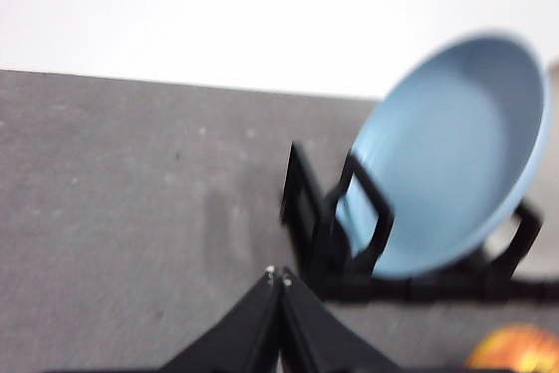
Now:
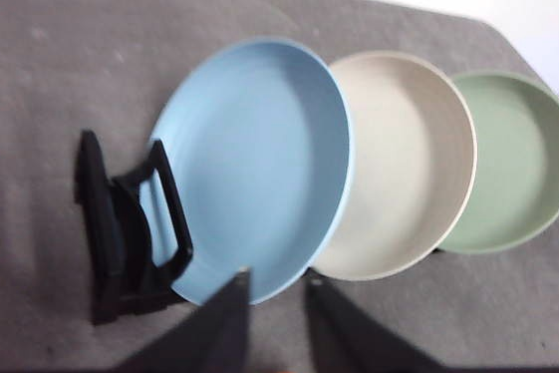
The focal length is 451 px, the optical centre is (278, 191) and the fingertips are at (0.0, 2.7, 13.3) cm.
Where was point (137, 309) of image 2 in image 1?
[341, 295]
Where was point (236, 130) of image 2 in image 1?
[426, 139]
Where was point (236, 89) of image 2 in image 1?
[425, 102]
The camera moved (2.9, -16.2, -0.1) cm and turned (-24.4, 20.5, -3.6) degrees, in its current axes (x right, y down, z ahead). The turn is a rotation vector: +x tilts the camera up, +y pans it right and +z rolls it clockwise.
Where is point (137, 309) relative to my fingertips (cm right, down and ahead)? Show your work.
Match in image 1: (341, 295)
Lens distortion: small
Without the rotation = (341, 295) rotated by (24.4, -20.5, 3.6) degrees = (175, 97)
Disparity in y = 97 - 309 = -212 px
Pixels from centre = 97 - 191 = -94 px
Depth = (focal length * move down - pixels from centre * move ahead) / disparity = (451 * (-16.2) - (-94) * (-0.1)) / (-212) = (-7306.2 - 9.4) / (-212) = -7315.6 / (-212) = 34.5 cm
Right of the camera = (x - centre x) * depth / focal length = (137 - 278) * 34.5 / 451 = -10.8 cm
Down from the camera = (y - centre y) * depth / focal length = (309 - 191) * 34.5 / 451 = 9.0 cm
Offset = (right, down, depth) - fingertips = (-10.8, 9.0, 34.5) - (0.0, 2.7, 13.3) = (-10.8, 6.3, 21.2) cm
Between the fingers? no
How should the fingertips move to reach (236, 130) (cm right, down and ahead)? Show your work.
Match in image 1: (426, 139)
Lens distortion: small
Without the rotation = (426, 139) rotated by (24.4, -20.5, 3.6) degrees = (276, -66)
Disparity in y = -66 - 130 = -196 px
Pixels from centre = -66 - 191 = -257 px
Depth = (focal length * move down - pixels from centre * move ahead) / disparity = (451 * (-16.2) - (-257) * (-0.1)) / (-196) = (-7306.2 - 25.7) / (-196) = -7331.9 / (-196) = 37.4 cm
Right of the camera = (x - centre x) * depth / focal length = (236 - 278) * 37.4 / 451 = -3.5 cm
Down from the camera = (y - centre y) * depth / focal length = (130 - 191) * 37.4 / 451 = -5.1 cm
Offset = (right, down, depth) - fingertips = (-3.5, -5.1, 37.4) - (0.0, 2.7, 13.3) = (-3.5, -7.8, 24.1) cm
Between the fingers? no
